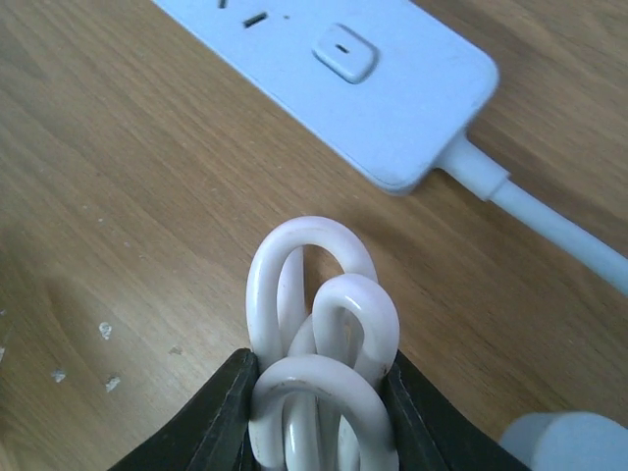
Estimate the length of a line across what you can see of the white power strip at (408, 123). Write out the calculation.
Physical size ≈ 4.3 cm
Edge pixels: (367, 177), (472, 44)
Size in pixels = √((472 − 367)² + (177 − 44)²) = 169 px
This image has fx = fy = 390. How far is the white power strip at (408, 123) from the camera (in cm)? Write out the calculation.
Distance from the camera = focal length × physical size / size in pixels = 390 × 4.3 / 169 = 9.9 cm
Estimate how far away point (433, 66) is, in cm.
10.0
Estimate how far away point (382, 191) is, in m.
0.130
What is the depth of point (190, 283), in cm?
14.8
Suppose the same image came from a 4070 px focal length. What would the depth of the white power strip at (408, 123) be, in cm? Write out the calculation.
Distance from the camera = focal length × physical size / size in pixels = 4070 × 4.3 / 169 = 103.6 cm
